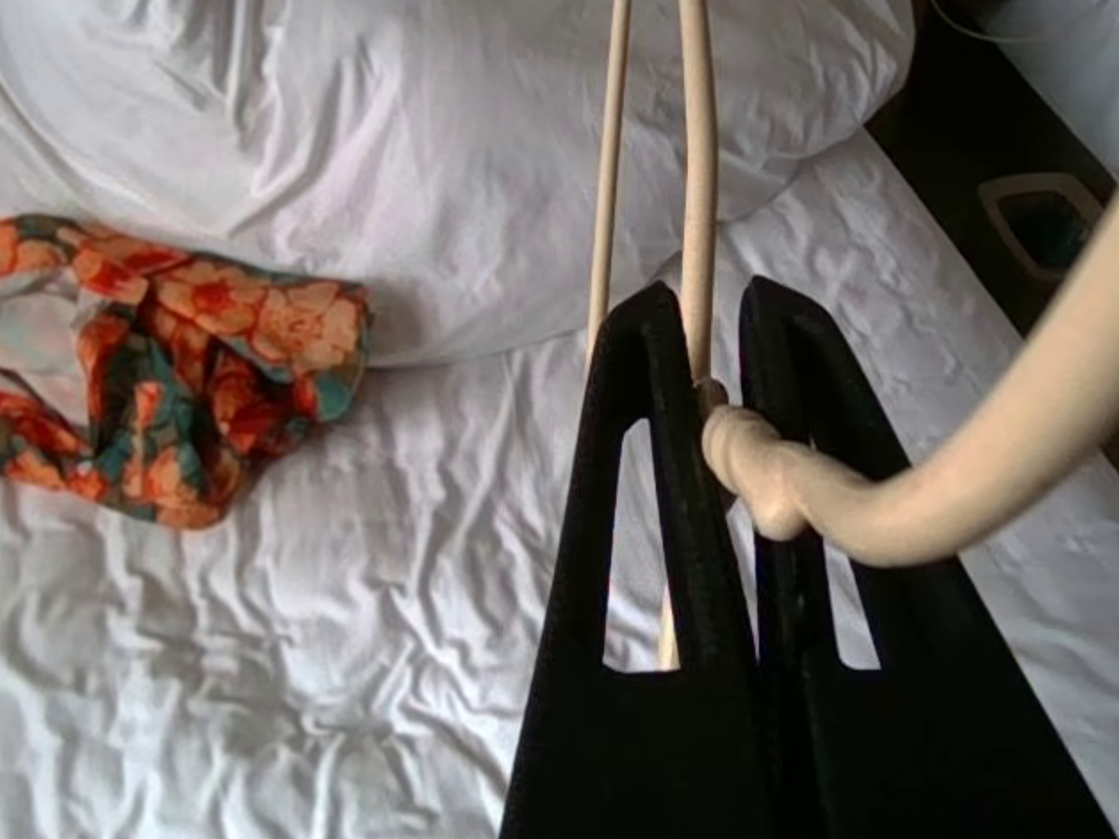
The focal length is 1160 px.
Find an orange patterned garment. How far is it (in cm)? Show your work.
Location: (116, 364)
Opposite edges: (86, 497), (146, 242)
Apparent size = √((146 − 86)² + (497 − 242)²) = 262 px
Real size ≈ 22.3 cm
Distance from the camera = focal length × real size / apparent size = 1160 × 22.3 / 262 = 98.7 cm
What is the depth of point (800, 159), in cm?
120.2
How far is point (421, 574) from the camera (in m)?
0.93
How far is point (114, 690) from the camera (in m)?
0.86
